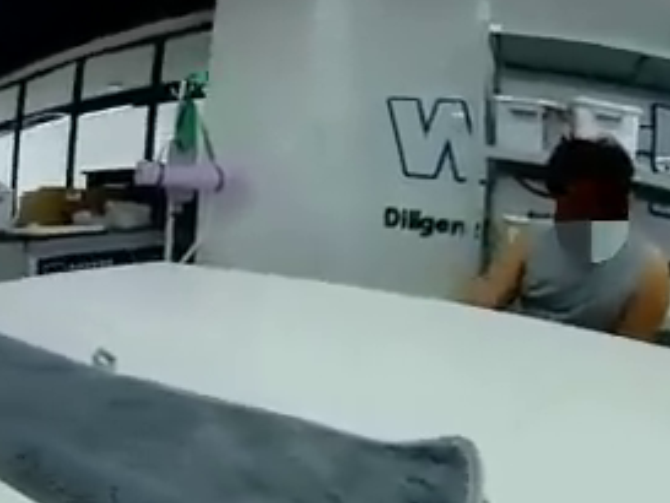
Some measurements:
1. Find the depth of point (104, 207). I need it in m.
About 2.97 meters.
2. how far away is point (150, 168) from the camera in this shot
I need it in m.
About 2.62 meters.
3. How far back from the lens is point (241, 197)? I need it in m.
About 3.02 meters.
